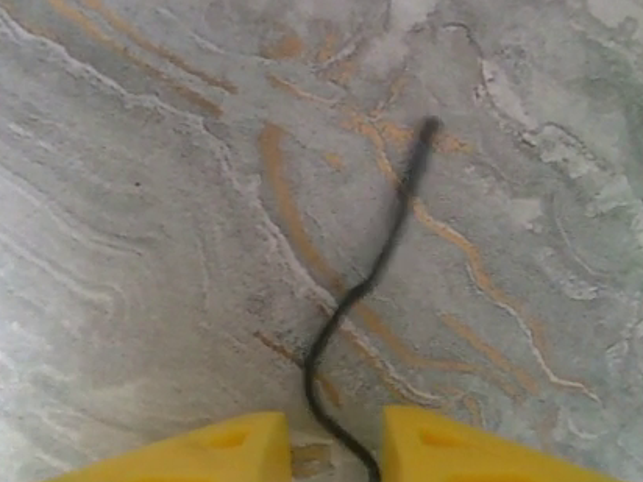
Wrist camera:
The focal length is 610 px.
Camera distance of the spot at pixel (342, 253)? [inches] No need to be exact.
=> 4 in
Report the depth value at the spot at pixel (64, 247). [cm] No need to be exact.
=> 8 cm
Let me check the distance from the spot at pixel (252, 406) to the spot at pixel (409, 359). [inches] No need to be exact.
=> 1 in
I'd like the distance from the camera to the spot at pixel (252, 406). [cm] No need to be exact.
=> 9 cm
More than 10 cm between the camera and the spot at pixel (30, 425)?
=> no
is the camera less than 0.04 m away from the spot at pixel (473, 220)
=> no
